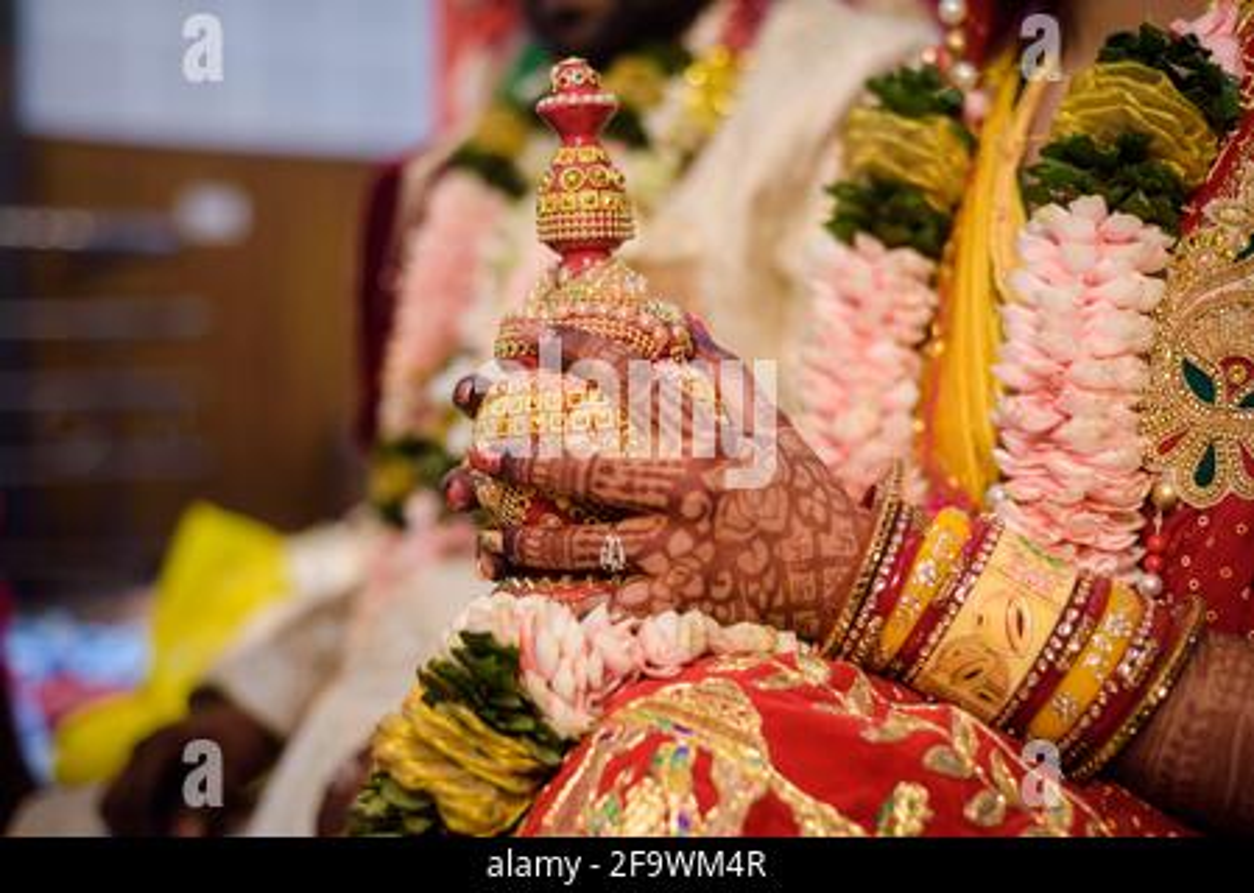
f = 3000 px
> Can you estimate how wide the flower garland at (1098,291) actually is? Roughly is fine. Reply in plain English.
I'd put it at 6cm.
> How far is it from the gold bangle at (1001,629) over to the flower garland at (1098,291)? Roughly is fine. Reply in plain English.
18cm or so.
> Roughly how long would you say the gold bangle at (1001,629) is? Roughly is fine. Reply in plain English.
close to 7cm
